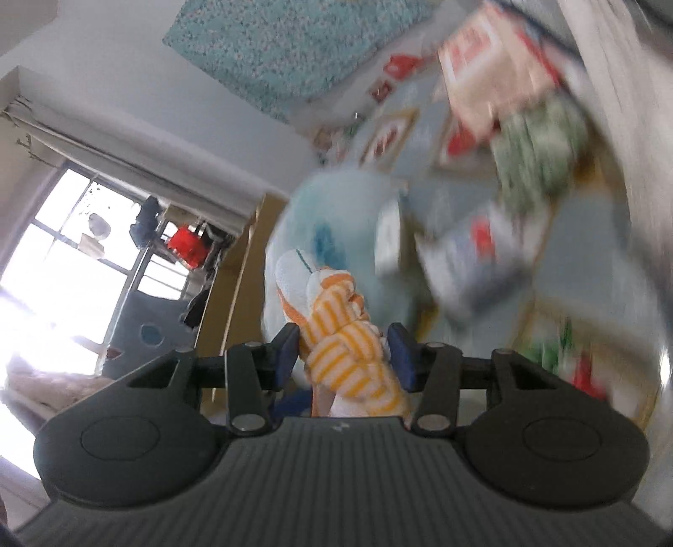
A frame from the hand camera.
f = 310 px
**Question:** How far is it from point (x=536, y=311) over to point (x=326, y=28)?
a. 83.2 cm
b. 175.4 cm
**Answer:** b

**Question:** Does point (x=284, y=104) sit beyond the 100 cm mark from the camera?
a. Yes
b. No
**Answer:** a

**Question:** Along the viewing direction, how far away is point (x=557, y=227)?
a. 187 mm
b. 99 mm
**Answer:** a

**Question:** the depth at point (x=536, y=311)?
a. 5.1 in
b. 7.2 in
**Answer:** b

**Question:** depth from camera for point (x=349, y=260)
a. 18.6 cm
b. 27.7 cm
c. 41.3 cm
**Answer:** b

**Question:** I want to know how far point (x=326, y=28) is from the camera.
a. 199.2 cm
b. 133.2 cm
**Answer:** b

